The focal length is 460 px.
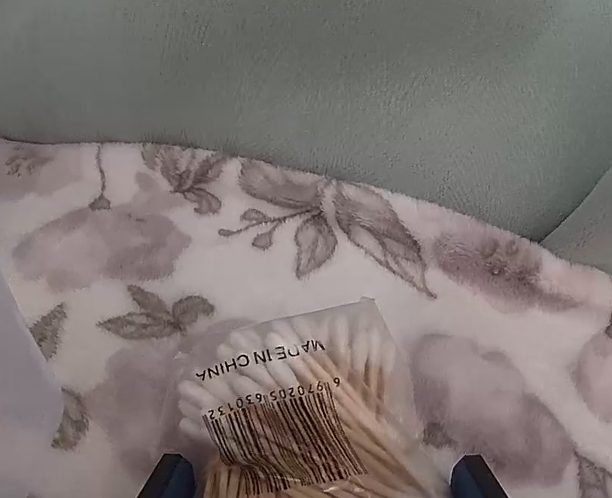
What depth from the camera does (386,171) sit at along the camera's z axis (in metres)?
0.16

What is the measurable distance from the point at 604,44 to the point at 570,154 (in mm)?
37

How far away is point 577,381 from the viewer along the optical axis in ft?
0.43

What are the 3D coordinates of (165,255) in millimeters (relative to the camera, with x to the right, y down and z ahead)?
(-47, 1, 151)

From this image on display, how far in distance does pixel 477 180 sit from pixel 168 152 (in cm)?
11.2

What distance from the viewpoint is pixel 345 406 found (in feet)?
0.34

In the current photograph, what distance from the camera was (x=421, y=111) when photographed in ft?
0.45

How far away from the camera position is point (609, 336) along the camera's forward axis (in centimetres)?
14.4

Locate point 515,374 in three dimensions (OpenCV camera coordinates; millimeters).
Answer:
(66, 37, 131)

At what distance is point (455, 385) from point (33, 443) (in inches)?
4.80

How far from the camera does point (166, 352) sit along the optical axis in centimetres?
12.6

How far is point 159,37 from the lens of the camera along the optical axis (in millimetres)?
130

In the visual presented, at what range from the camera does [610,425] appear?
0.12 metres

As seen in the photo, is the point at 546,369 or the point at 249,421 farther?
the point at 546,369

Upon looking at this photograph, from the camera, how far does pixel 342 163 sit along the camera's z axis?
0.16m

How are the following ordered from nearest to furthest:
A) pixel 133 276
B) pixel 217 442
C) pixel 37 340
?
pixel 217 442, pixel 37 340, pixel 133 276

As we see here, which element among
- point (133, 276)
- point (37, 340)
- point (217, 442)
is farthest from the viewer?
point (133, 276)

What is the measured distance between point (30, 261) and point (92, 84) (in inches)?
2.63

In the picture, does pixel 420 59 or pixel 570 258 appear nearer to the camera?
pixel 420 59

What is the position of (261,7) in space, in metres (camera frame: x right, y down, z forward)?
(-0.013, -0.069, 0.118)

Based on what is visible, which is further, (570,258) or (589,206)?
(570,258)

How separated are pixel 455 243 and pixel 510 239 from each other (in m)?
0.02
